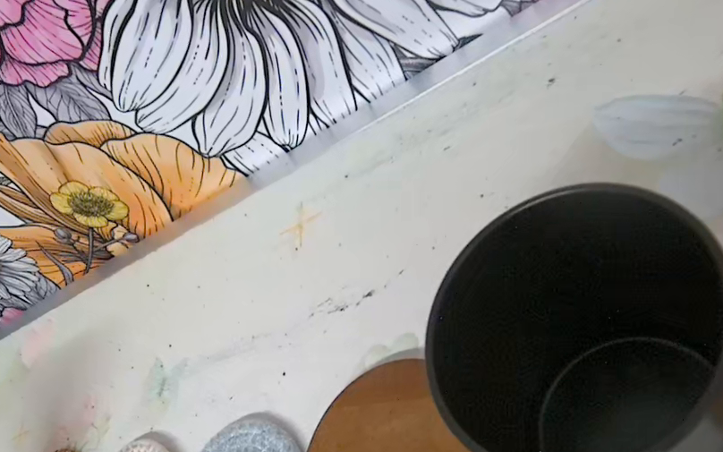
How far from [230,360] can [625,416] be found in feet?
0.831

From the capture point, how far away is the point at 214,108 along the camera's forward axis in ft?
1.557

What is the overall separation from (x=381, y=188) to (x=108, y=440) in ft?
0.883

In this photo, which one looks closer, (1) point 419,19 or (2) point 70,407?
(1) point 419,19

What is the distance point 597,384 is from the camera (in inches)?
9.39

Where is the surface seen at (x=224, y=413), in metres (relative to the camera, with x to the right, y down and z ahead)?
(-0.090, 0.115, 0.373)

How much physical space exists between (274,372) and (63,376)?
261mm

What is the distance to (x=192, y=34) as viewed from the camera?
1.404ft

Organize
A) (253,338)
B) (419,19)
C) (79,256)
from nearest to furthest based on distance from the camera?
(253,338) < (419,19) < (79,256)

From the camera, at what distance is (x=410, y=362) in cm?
30.1

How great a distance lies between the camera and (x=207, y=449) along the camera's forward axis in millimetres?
356

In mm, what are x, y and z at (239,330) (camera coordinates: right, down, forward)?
(-85, 69, 405)

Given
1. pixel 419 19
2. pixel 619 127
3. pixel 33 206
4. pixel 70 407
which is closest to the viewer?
pixel 619 127

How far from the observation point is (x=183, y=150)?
502 mm

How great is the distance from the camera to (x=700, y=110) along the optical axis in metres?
0.301

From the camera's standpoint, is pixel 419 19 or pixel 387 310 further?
pixel 419 19

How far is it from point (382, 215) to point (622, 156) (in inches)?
5.37

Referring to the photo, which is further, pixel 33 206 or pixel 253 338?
pixel 33 206

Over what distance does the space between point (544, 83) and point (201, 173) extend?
28.7 cm

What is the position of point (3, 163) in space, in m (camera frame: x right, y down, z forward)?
(-0.298, -0.045, 0.502)

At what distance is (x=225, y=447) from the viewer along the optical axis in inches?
13.70

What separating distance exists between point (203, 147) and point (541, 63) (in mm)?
265

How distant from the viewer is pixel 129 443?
0.400m
